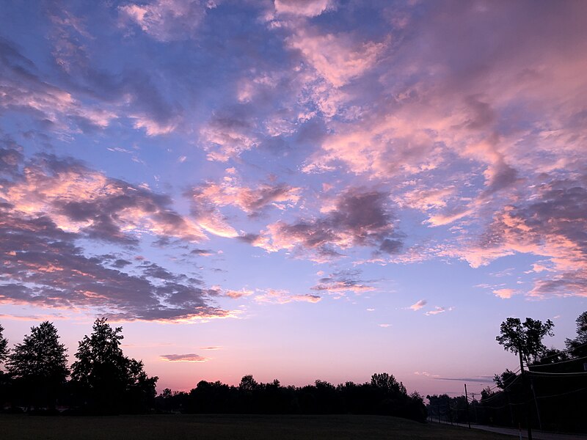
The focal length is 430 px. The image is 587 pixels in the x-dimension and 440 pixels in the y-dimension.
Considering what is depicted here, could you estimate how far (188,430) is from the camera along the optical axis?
5612 centimetres

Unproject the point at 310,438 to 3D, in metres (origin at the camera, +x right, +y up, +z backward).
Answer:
(1.93, -24.50, -48.44)

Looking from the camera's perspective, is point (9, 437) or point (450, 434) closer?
point (9, 437)

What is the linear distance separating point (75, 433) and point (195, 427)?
2230 cm

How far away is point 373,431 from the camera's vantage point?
2689 inches

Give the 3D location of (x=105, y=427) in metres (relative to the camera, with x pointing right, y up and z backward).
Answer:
(-25.00, -27.54, -57.53)

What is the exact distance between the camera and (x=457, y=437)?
63375 millimetres

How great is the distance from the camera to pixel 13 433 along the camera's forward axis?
40.9 meters

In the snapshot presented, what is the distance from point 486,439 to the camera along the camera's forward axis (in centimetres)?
5972

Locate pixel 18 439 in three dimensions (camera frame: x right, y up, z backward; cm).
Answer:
(-2159, -1727, -3403)

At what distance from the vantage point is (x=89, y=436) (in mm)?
41000

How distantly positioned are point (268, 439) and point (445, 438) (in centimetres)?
2790

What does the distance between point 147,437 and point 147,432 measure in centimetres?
818

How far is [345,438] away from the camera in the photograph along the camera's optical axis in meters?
51.6

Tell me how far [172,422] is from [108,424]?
12780mm

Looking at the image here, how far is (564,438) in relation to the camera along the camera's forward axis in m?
64.6

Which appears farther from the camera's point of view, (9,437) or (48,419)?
(48,419)

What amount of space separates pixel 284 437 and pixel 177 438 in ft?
41.9

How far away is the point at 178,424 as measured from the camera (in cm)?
6656

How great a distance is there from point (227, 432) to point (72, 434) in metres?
17.9
